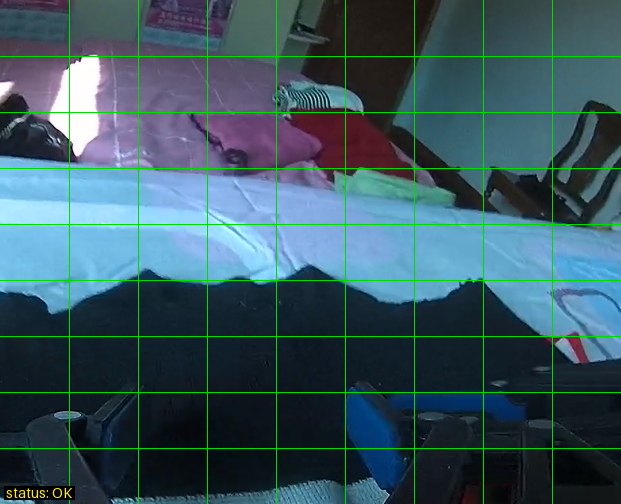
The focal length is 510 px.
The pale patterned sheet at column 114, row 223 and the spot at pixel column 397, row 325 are 16.2 cm apart.
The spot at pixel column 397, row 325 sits 26.3 cm from the camera.
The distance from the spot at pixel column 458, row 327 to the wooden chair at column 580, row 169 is 234.6 cm.
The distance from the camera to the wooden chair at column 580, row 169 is 221.7 cm.
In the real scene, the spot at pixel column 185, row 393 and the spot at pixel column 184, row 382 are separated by 0.5 cm, point to point.
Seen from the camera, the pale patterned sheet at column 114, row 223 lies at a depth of 26.4 cm.
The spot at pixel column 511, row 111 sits 271.5 cm from the camera.
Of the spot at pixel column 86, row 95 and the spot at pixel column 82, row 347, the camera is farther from the spot at pixel column 86, row 95.
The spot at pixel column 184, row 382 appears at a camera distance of 18.8 cm.
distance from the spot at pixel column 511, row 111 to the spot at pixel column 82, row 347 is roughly 295.6 cm
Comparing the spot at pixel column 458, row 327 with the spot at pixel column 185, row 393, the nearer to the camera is the spot at pixel column 185, row 393.
